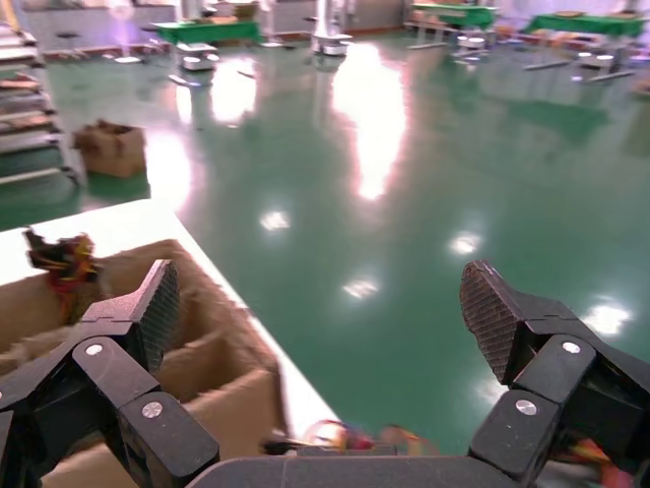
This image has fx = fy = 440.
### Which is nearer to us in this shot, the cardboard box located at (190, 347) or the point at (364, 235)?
cardboard box located at (190, 347)

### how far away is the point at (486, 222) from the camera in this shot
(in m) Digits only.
2.74

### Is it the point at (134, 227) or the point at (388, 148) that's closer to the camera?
point at (134, 227)

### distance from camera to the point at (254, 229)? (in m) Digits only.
2.51

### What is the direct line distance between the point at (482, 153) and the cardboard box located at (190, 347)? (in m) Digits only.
3.62

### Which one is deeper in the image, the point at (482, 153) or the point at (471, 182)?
point at (482, 153)

